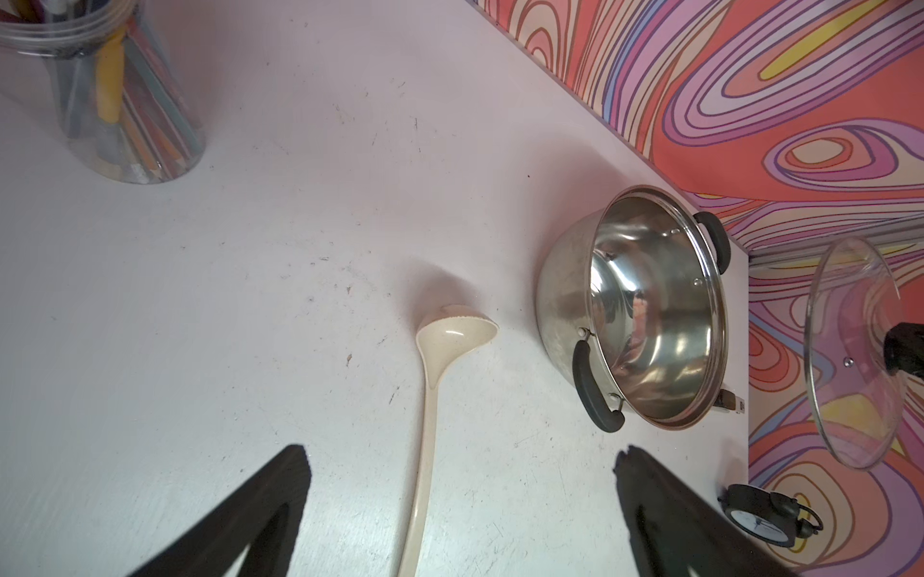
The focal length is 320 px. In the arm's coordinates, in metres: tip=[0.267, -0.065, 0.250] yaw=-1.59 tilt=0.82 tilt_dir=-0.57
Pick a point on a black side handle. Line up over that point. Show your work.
Black side handle: at (608, 419)
Going straight down, the gripper lands at: (338, 390)
Gap right in the image: about 0.210 m
Gap up in the image: about -0.023 m
Image right, in the arm's axes = (cos(yaw), sin(yaw)) = (cos(-1.59), sin(-1.59)) = (-0.019, -1.000)
Image up, in the arm's axes = (-sin(yaw), cos(yaw)) = (1.000, -0.019)
Move = gap right * image right + gap up * image up = 0.210 * (-0.019, -1.000) + (-0.023) * (1.000, -0.019) = (-0.027, -0.210) m
Target = tip + move = (0.267, -0.065) + (-0.027, -0.210) = (0.240, -0.275) m
Length of the move = sqrt((-0.027)^2 + (-0.210)^2) = 0.212 m
Lined up to begin with (within 0.02 m)? 0.212 >= 0.02, so no
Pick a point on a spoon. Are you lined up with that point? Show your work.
Spoon: at (457, 329)
Going straight down, the gripper lands at: (338, 390)
Gap right in the image: about 0.108 m
Gap up in the image: about 0.054 m
Image right, in the arm's axes = (cos(yaw), sin(yaw)) = (cos(-1.59), sin(-1.59)) = (-0.019, -1.000)
Image up, in the arm's axes = (-sin(yaw), cos(yaw)) = (1.000, -0.019)
Move = gap right * image right + gap up * image up = 0.108 * (-0.019, -1.000) + 0.054 * (1.000, -0.019) = (0.052, -0.109) m
Target = tip + move = (0.267, -0.065) + (0.052, -0.109) = (0.319, -0.174) m
Length of the move = sqrt(0.052^2 + (-0.109)^2) = 0.121 m
Lined up (within 0.02 m)? 0.121 >= 0.02, so no
